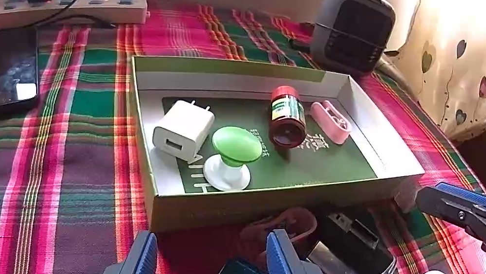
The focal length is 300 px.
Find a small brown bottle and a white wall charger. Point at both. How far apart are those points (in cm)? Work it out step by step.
Small brown bottle: pixel (285, 117), depth ≈ 23.1 cm
White wall charger: pixel (182, 126), depth ≈ 20.8 cm
Gap in the image plane ≈ 8.0 cm
Depth gap = 23.1 - 20.8 = 2.3 cm
Distance = √(gap in the image plane² + depth gap²) = √(8.0² + 2.3²) = 8.3 cm
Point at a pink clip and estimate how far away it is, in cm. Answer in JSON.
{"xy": [332, 121], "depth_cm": 27.1}
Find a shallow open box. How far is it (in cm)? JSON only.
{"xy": [381, 131], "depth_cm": 27.6}
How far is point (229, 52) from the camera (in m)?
0.36
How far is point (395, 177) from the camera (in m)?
0.21
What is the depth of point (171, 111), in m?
0.22
